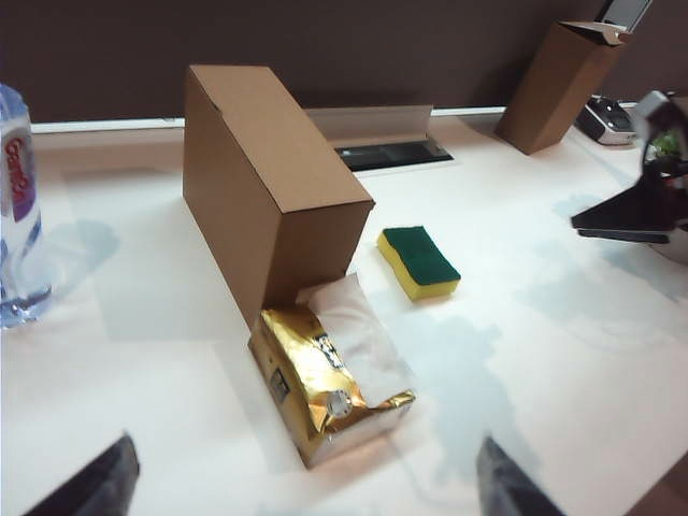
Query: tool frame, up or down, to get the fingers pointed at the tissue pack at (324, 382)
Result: down
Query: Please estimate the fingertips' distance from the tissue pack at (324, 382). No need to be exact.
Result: 13 inches
